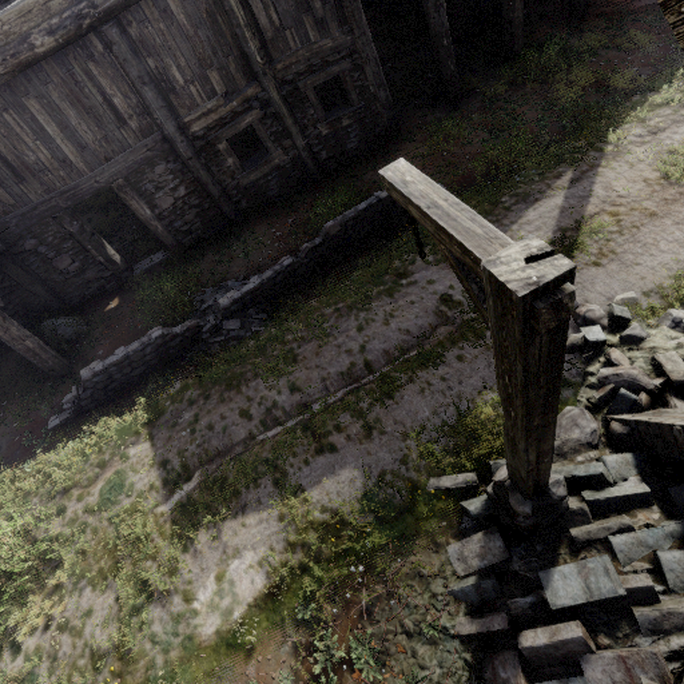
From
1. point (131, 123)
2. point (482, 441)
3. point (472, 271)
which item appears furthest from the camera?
point (131, 123)

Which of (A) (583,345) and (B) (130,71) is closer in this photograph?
(A) (583,345)

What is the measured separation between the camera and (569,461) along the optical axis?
5.88 meters

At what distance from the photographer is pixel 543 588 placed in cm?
501

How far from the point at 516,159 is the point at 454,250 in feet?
27.3

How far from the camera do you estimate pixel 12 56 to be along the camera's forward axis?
7.09 metres

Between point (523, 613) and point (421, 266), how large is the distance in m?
5.66

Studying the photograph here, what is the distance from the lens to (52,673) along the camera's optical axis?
587cm

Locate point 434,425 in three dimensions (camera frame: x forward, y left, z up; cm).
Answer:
(660, -138, -123)

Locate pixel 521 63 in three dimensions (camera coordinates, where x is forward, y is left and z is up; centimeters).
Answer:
(1158, -492, 769)

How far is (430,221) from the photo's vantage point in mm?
2596

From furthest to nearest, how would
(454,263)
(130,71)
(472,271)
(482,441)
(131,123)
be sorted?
1. (131,123)
2. (130,71)
3. (482,441)
4. (454,263)
5. (472,271)

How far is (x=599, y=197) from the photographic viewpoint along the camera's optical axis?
8368mm

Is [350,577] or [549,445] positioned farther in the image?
[350,577]

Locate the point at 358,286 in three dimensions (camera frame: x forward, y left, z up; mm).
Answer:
(8516, -318, 1133)

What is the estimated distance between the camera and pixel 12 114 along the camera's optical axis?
7.69m

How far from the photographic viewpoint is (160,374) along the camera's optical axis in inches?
343

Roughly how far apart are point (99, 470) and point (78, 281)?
525cm

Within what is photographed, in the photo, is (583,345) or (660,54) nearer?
(583,345)

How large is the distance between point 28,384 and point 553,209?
1189 cm

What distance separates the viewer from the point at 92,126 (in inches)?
330

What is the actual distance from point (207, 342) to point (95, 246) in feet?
13.4

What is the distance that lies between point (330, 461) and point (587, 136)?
901 centimetres
